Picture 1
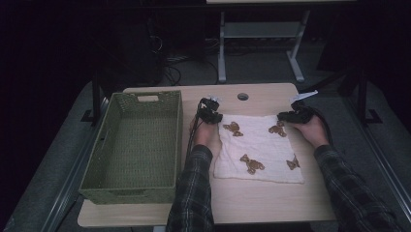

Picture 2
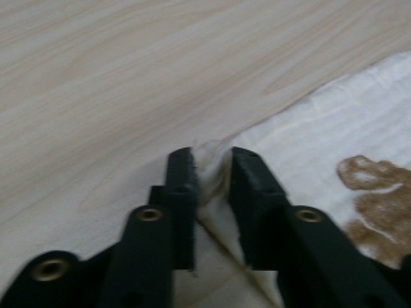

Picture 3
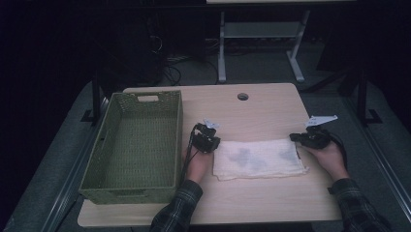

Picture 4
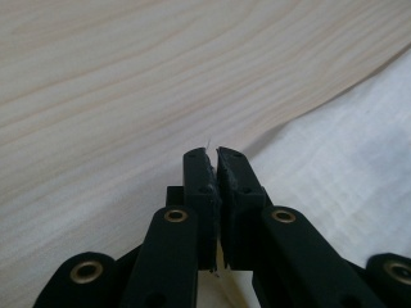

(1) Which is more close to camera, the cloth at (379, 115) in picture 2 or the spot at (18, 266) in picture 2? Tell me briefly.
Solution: The spot at (18, 266) in picture 2, it seems.
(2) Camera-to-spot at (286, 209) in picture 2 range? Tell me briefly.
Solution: The depth is 75 mm.
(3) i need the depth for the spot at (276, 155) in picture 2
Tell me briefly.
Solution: Depth: 107 mm.
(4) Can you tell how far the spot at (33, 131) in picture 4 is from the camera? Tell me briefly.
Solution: It's about 137 mm away.
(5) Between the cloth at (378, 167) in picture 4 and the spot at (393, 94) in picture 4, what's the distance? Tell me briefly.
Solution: Estimated: 55 mm.
